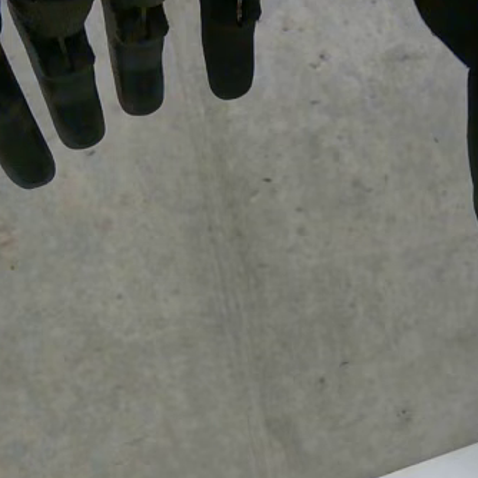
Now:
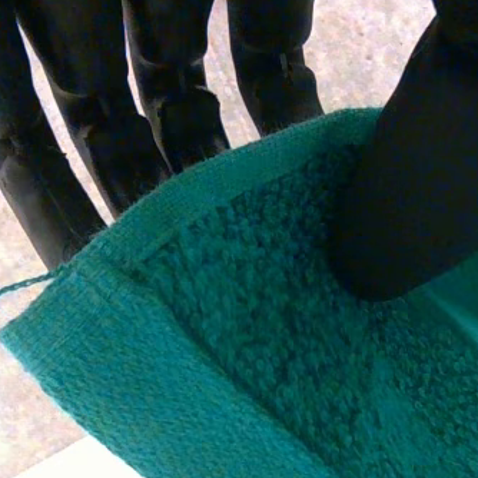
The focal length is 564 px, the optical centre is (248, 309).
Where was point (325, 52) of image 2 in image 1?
[315, 294]
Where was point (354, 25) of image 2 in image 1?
[344, 277]
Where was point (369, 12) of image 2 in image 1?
[360, 269]
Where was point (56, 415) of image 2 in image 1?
out of view
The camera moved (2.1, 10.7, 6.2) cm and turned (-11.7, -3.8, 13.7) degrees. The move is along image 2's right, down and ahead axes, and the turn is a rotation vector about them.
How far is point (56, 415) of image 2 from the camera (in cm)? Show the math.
In image 1: out of view, so can't triangulate
Estimated depth ≈ 63.9 cm
